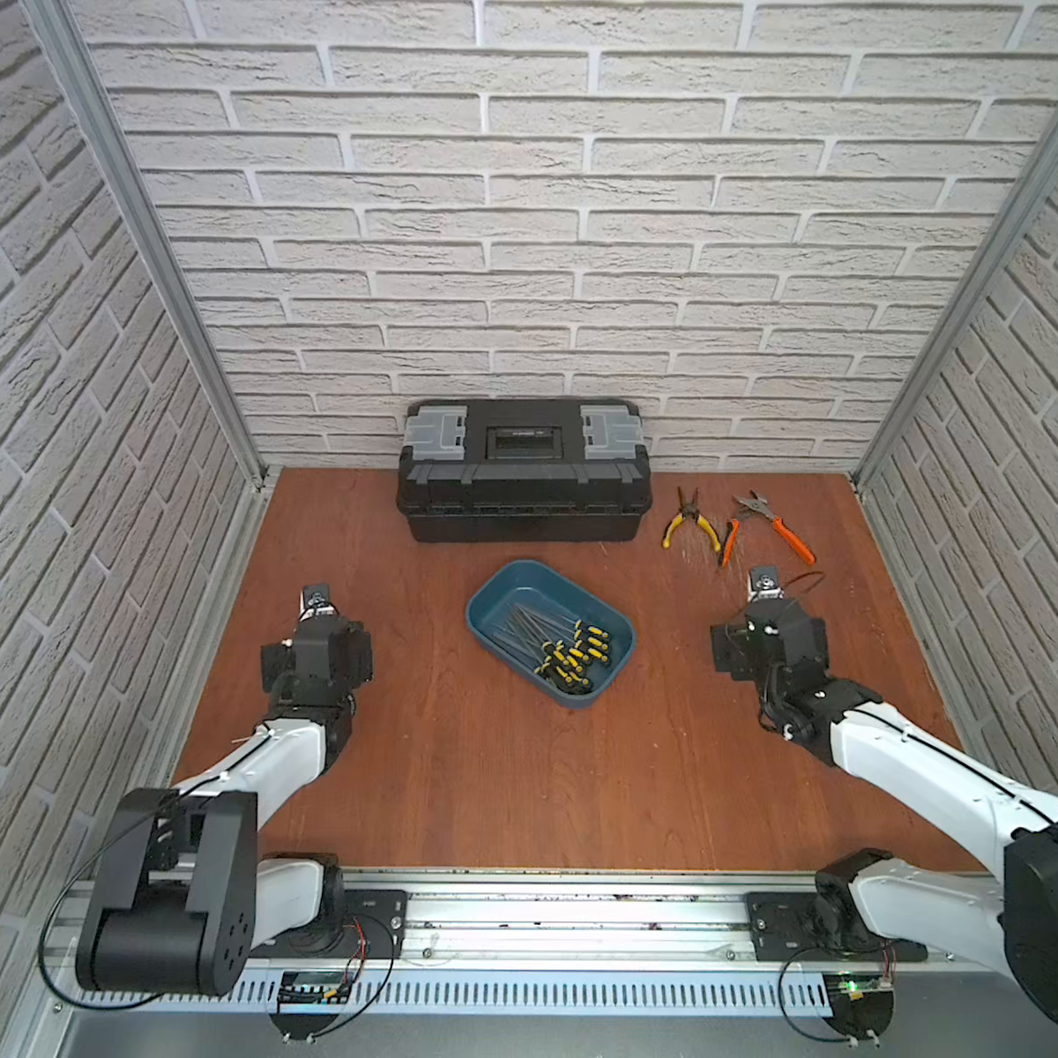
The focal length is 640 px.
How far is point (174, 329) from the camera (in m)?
0.992
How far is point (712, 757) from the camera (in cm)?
89.1
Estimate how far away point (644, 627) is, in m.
1.015
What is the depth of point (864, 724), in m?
0.585
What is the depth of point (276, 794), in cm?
54.8
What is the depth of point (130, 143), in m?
0.819
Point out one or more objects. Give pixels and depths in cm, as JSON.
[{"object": "black plastic toolbox", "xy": [471, 471], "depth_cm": 99.4}, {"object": "yellow handled pliers", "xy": [691, 510], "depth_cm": 118.0}]
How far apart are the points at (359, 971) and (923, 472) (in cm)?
112.6
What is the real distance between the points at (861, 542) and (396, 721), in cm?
85.8
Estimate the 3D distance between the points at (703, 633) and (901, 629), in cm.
32.2
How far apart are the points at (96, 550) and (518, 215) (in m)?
0.719
